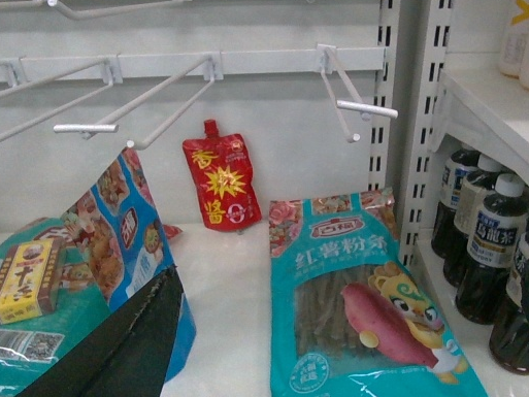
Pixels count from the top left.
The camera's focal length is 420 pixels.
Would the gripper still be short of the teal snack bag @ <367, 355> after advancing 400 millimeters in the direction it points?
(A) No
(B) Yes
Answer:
A
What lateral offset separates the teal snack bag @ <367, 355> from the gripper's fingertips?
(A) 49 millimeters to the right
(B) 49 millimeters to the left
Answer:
A
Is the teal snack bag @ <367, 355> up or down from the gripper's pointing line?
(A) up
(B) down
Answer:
B
